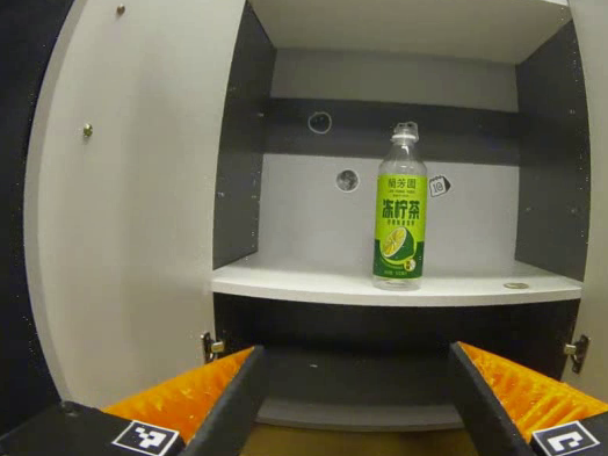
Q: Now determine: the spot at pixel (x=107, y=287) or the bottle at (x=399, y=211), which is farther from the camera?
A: It would be the bottle at (x=399, y=211).
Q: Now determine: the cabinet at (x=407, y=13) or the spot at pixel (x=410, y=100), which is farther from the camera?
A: It would be the spot at pixel (x=410, y=100).
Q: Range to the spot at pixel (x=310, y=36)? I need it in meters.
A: Close to 0.566 meters.
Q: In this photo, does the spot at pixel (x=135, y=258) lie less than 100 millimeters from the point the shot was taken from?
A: No
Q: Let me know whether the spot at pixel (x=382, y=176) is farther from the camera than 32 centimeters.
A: Yes
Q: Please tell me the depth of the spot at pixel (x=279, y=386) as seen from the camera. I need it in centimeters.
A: Maybe 47.9 centimeters.
